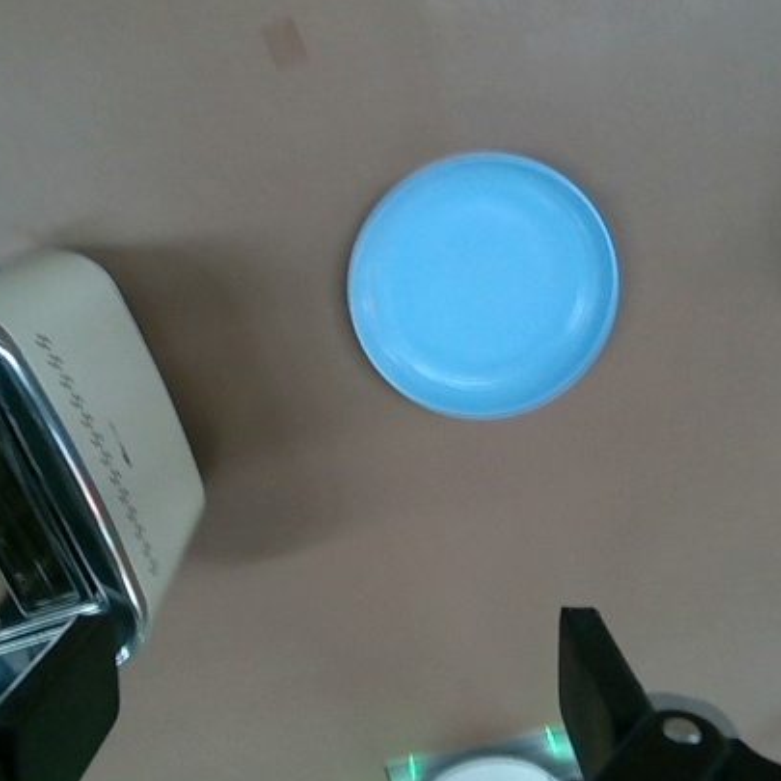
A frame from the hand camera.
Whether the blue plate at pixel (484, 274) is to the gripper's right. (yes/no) Yes.
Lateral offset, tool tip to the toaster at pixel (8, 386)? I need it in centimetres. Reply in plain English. 19.6 centimeters left or so.
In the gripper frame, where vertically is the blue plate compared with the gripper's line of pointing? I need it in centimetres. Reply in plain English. It's 7.7 centimeters up.
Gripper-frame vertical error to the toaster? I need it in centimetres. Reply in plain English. Approximately 1.7 centimeters up.
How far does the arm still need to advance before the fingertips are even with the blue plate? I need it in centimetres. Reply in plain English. About 40.9 centimeters.
